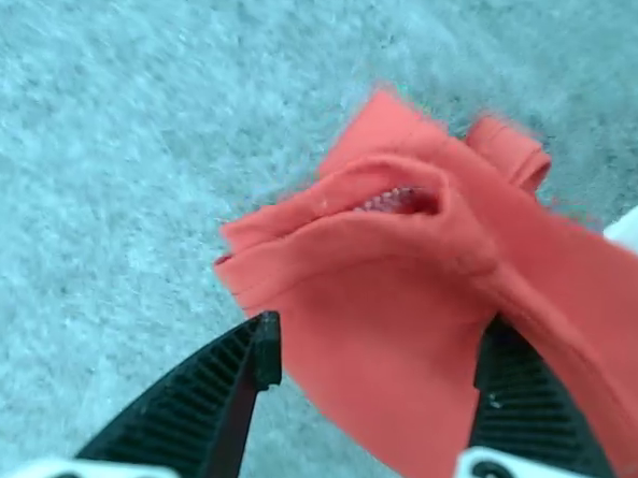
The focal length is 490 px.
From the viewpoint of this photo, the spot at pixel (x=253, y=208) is 145 mm away.
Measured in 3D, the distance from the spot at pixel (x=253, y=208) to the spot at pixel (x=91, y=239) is 50 mm.
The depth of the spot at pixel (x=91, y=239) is 147 mm.
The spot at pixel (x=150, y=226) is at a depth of 146 mm.
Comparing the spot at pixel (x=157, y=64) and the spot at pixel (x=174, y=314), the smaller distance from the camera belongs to the spot at pixel (x=157, y=64).
